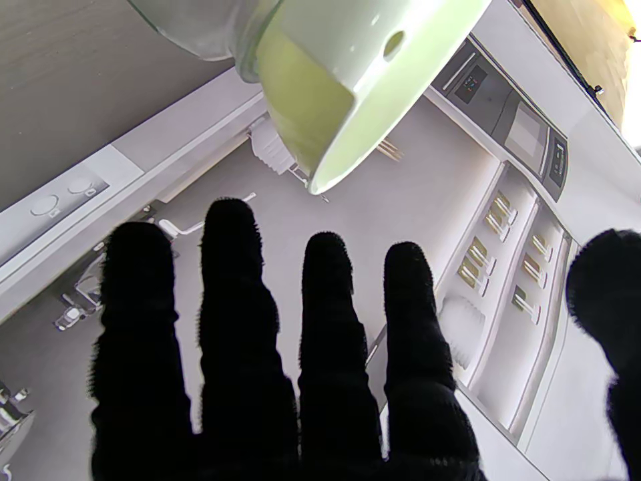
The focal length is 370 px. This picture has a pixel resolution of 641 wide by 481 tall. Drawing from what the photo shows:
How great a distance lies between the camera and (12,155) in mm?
324

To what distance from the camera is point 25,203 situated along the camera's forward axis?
0.403 metres

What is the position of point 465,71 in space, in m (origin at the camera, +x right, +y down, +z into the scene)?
(0.322, -0.375, 0.811)

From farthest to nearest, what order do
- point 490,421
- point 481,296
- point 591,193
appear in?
point 591,193
point 481,296
point 490,421

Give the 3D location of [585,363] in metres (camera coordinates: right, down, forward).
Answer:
(0.498, 0.233, 0.694)

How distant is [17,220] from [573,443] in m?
0.876

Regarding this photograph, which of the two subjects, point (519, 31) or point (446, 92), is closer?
point (446, 92)

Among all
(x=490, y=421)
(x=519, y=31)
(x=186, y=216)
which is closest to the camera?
(x=186, y=216)

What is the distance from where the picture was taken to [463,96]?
2.546 ft

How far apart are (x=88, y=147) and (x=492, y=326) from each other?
645 millimetres

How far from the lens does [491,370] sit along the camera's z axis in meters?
0.584

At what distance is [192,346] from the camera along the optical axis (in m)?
0.416

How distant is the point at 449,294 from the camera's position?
58.2 centimetres

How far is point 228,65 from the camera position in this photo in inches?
21.80

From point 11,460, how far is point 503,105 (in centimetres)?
100.3

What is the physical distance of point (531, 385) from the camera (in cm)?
61.7

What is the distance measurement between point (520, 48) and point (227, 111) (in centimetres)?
88.7

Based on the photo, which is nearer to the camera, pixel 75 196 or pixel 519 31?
pixel 75 196

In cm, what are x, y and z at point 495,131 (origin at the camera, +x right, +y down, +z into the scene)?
(37.4, -23.3, 78.3)

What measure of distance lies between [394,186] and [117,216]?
1.342 feet

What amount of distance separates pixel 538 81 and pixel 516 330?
76.4cm

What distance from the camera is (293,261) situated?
490 millimetres

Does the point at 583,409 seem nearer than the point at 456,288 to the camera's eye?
No
